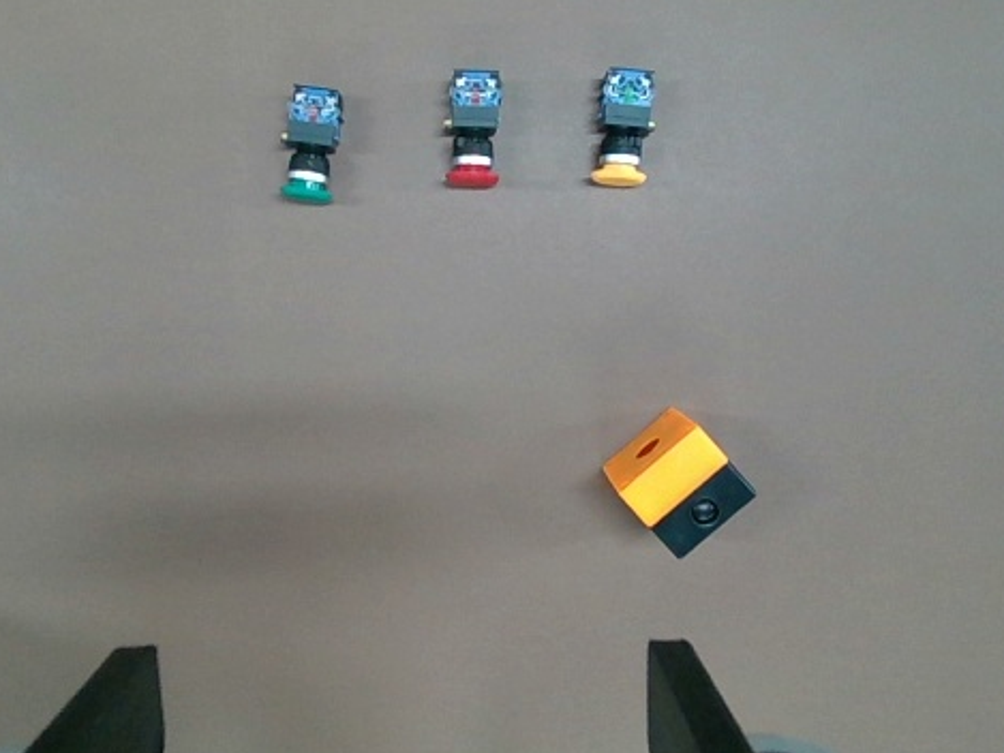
- is the block at pixel (x=679, y=482) thinner than 31mm across
- Nope.
